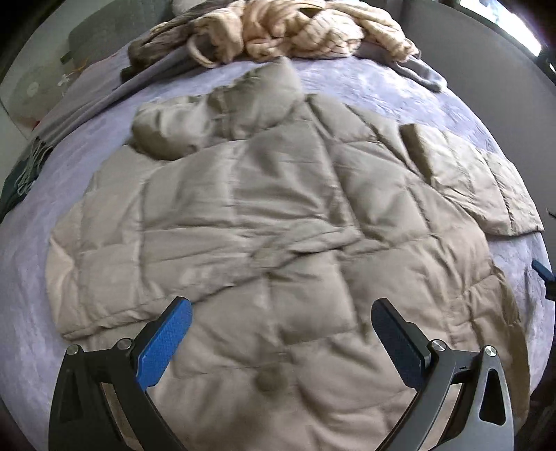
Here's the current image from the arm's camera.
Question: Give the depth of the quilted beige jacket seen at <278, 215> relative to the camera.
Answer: ~18.2 centimeters

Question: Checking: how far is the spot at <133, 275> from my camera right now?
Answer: ~15.2 centimeters

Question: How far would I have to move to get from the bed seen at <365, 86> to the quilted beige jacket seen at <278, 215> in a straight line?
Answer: ~32.6 centimeters

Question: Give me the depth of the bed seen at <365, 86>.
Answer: ~30.0 centimeters

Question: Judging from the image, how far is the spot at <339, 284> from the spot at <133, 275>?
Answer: ~17.2 centimeters

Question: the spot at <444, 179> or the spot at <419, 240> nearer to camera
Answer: the spot at <419, 240>

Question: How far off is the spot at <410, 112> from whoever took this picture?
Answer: ~27.3 centimeters

